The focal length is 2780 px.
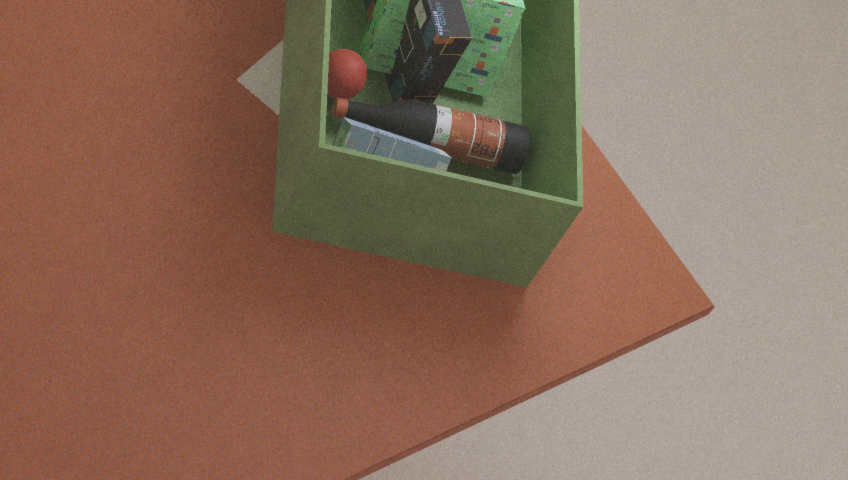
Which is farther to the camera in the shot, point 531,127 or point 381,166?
point 531,127

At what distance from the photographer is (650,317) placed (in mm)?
4219

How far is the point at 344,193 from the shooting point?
3.977 metres

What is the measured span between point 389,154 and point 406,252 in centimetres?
14.7

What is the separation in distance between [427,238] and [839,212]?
1936 mm

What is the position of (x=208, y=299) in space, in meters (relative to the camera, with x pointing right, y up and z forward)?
(-0.307, -0.085, 3.955)

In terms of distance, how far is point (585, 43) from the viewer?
5.810m

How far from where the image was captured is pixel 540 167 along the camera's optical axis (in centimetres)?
419.8

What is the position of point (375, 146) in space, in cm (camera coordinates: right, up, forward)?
(-7.1, 13.7, 406.6)

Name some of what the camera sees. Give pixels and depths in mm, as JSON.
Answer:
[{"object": "bottle", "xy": [446, 131], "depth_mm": 4182}]

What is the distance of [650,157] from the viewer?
569.8 cm

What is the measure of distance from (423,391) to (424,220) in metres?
0.248

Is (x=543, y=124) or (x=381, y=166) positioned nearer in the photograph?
(x=381, y=166)

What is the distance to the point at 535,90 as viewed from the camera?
4304mm

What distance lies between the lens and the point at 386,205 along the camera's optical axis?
13.121ft

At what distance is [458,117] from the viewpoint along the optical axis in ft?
13.768

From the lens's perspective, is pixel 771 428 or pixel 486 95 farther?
pixel 771 428

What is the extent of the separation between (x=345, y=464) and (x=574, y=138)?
1.967 feet
